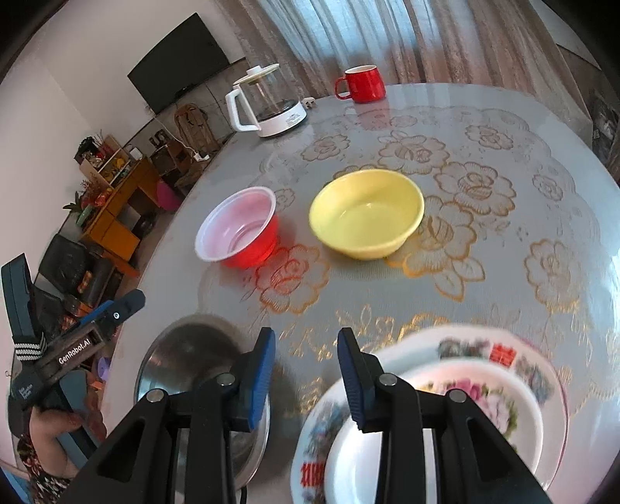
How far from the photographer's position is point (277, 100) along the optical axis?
437 millimetres

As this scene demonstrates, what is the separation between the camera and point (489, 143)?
25.3 centimetres

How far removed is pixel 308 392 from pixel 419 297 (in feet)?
0.419

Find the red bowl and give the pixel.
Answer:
(240,232)

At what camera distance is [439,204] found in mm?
235

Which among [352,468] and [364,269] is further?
[364,269]

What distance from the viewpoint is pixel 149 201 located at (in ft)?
8.013

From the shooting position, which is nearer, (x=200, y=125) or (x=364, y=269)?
(x=364, y=269)

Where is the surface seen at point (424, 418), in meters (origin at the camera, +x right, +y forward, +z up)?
(0.042, 0.064, -0.052)

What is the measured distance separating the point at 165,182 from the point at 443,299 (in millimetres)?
2853

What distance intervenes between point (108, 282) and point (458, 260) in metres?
3.013

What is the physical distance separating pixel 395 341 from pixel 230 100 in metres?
0.532

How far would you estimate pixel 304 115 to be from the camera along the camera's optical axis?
0.481 metres

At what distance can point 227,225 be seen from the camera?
30.7 centimetres

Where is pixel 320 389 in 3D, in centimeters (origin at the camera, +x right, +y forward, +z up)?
(1.4, 18.4, -10.2)

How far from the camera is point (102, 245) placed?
180.6cm

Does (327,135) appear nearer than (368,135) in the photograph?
No

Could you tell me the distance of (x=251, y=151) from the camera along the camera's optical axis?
506mm
